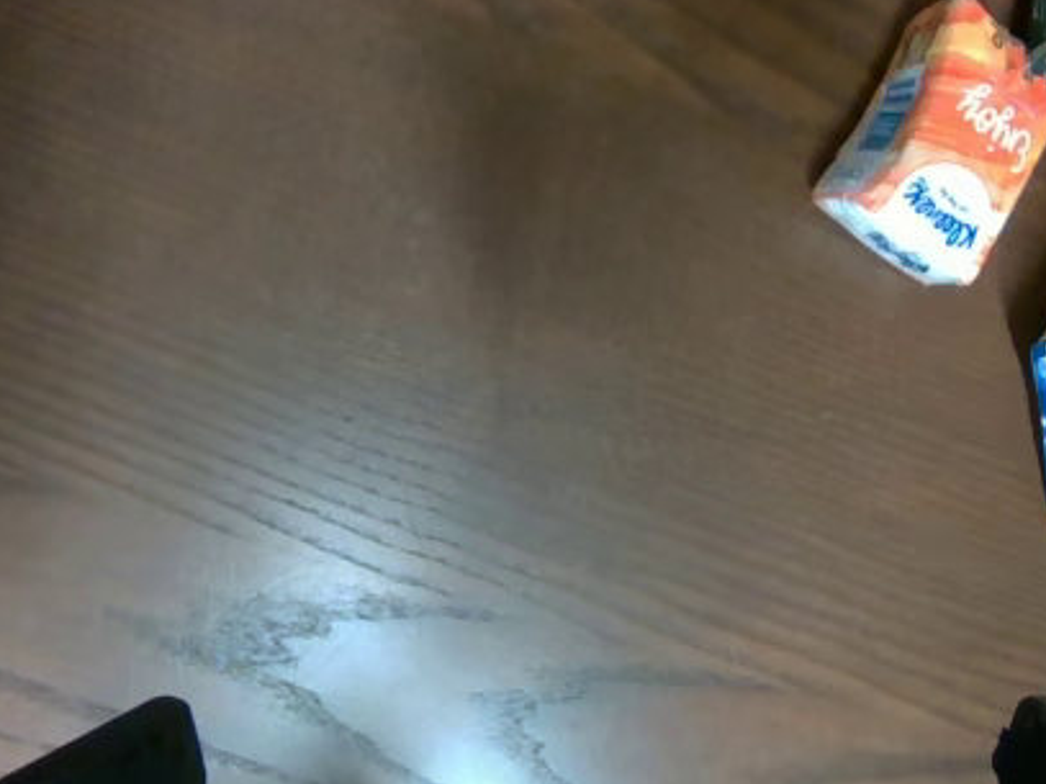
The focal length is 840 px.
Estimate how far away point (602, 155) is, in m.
0.266
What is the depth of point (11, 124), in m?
0.240
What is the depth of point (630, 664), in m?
0.293
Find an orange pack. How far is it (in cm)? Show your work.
Location: (921, 188)
Edges: (875, 95), (1024, 181)
Span in the image = sqrt((1024 - 875)^2 + (181 - 95)^2) = 172 px
Real span: about 5.3 cm
Distance = focal length * real span / span in the image = 840 * 5.3 / 172 = 25.9 cm
